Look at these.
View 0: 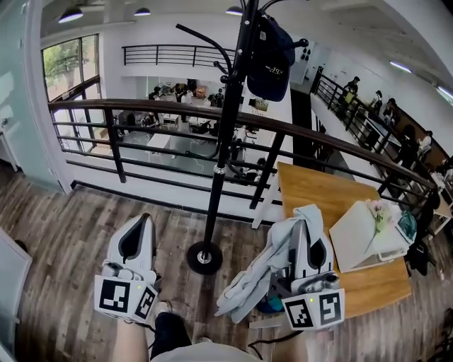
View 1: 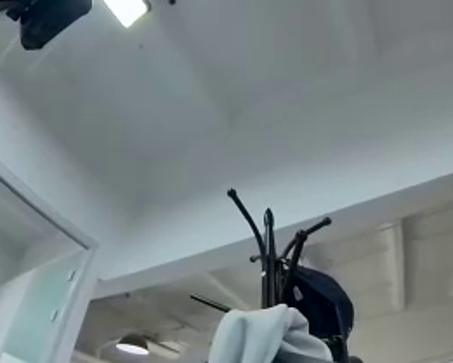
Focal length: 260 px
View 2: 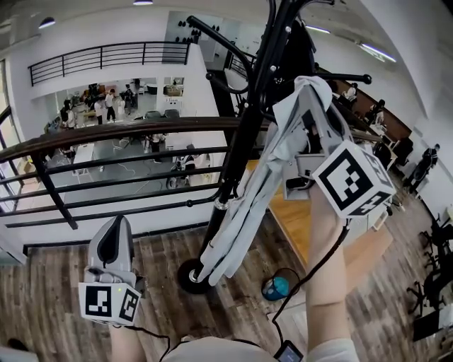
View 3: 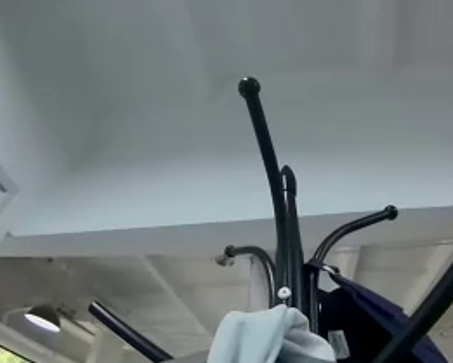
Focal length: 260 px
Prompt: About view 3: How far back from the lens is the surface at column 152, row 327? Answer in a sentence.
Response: It's 16.3 feet away.

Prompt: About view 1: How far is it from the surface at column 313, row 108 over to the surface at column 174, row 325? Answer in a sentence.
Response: I get 15.6 feet.

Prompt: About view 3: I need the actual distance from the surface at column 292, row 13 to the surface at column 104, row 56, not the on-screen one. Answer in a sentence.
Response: They're about 5.1 feet apart.

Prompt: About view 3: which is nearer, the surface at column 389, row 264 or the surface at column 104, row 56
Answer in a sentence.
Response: The surface at column 104, row 56 is the nearer one.

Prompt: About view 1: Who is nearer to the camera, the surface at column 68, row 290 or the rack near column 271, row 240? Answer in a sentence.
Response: It looks like the rack near column 271, row 240 is nearer.

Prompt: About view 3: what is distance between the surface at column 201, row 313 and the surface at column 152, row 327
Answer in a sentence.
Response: I'd say 4.3 feet.

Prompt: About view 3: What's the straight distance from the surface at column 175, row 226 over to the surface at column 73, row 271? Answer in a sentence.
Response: I'd say 12.2 feet.

